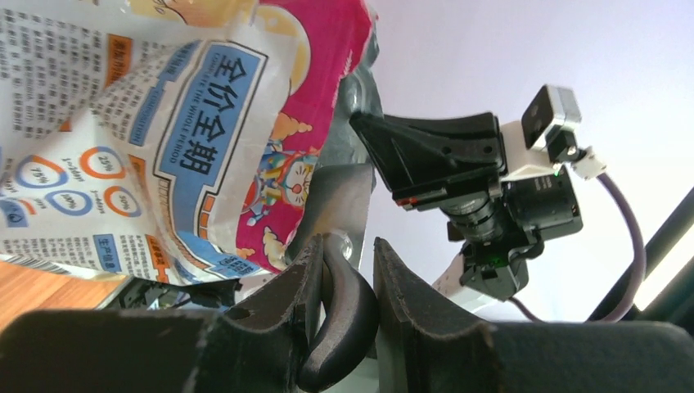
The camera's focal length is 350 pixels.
Of the two, point (623,225) and point (294,26), which one is farther back?
point (623,225)
Kindly provide the distance between point (294,26) and point (606,268). Answer in cm.
93.2
In this picture, how far from the camera is point (259,254) in cm?
17.9
Please tell me whether point (276,314) or point (319,246) is farther from the camera.
point (319,246)
what depth is point (606,268) at
Answer in cm.
82.6
Let me know the depth of point (316,251). Answer in cm.
12.9
